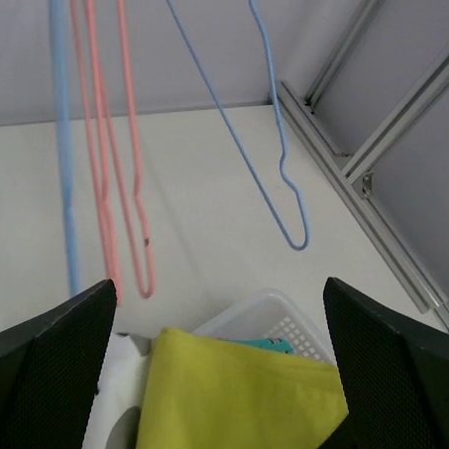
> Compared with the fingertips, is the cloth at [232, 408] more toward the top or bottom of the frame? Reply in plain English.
The cloth at [232, 408] is closer to the bottom edge than the fingertips.
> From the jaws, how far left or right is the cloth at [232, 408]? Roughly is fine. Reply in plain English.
1cm to the right or so.
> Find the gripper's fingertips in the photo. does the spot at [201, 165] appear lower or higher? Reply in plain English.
In the photo, the spot at [201, 165] appears higher than the gripper's fingertips.
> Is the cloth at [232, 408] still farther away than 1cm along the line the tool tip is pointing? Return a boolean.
true
